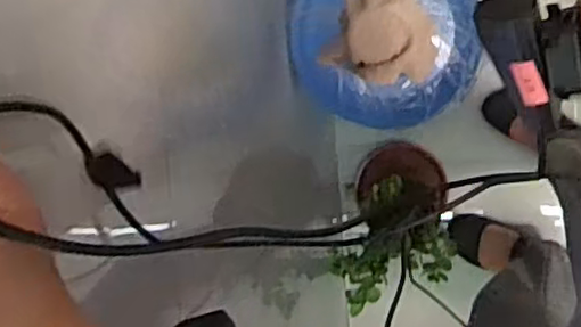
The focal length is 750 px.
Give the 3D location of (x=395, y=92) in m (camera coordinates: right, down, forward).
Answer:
(0.129, -0.087, 0.920)

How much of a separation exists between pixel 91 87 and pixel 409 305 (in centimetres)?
89.5

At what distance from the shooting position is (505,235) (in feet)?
4.163

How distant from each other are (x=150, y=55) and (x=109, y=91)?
0.066 m

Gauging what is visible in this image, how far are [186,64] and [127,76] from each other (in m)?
0.102

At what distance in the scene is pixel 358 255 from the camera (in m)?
1.169

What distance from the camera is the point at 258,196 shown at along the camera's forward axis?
42.76 inches

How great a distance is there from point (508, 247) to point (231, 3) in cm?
65.1

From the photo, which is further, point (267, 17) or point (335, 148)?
point (335, 148)

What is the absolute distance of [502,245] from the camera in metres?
1.273

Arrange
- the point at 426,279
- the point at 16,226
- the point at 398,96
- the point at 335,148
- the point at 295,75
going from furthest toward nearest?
the point at 335,148
the point at 426,279
the point at 295,75
the point at 398,96
the point at 16,226

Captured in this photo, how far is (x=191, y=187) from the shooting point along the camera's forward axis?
98.9 centimetres

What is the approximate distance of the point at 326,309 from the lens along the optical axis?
4.089ft

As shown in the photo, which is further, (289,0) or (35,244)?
(289,0)

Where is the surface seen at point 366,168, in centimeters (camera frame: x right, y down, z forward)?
(13.2, 0.8, 131.2)

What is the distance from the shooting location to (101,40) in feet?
2.487

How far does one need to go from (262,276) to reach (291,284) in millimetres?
55

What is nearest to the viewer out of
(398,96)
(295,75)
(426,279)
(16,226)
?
(16,226)

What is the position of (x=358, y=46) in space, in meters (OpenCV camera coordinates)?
(0.078, -0.135, 0.861)

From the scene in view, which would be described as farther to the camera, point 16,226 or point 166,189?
point 166,189

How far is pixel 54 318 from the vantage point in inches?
14.00

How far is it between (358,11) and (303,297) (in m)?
0.538

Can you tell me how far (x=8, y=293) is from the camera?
0.337 metres
